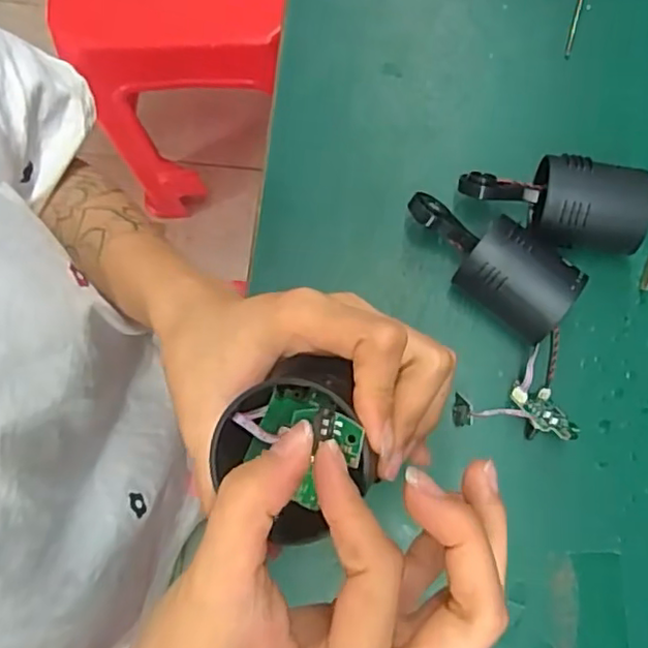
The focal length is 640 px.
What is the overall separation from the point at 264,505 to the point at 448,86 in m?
0.344

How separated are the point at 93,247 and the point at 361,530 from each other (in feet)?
0.747

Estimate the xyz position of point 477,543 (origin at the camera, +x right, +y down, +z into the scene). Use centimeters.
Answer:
(4.6, 6.4, 18.9)

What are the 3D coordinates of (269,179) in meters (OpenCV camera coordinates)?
(-0.034, -0.100, 0.441)

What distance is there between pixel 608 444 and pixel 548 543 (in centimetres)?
7.1

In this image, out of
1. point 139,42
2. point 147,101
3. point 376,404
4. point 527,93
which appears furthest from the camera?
point 147,101

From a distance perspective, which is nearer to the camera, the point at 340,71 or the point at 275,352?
the point at 275,352

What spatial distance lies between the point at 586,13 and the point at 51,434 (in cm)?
43.5

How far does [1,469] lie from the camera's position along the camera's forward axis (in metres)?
0.270

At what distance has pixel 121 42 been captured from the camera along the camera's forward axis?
757mm

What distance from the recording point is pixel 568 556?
0.387 meters

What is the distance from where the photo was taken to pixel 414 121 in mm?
439

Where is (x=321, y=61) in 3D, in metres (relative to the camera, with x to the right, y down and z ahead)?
(0.001, -0.185, 0.443)

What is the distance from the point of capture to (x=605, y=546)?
38.4cm

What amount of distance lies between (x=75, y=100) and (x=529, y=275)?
0.285 meters

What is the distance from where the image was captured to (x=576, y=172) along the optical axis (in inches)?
14.47

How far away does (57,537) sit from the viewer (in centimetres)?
30.9

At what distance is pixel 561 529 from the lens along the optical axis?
390 millimetres

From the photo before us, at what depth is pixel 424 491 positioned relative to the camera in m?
0.195

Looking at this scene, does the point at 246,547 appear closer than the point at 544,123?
Yes

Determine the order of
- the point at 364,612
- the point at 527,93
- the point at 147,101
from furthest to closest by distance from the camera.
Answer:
the point at 147,101 > the point at 527,93 > the point at 364,612

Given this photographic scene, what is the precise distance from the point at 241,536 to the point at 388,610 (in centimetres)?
4.7

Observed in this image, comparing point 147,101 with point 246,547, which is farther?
point 147,101
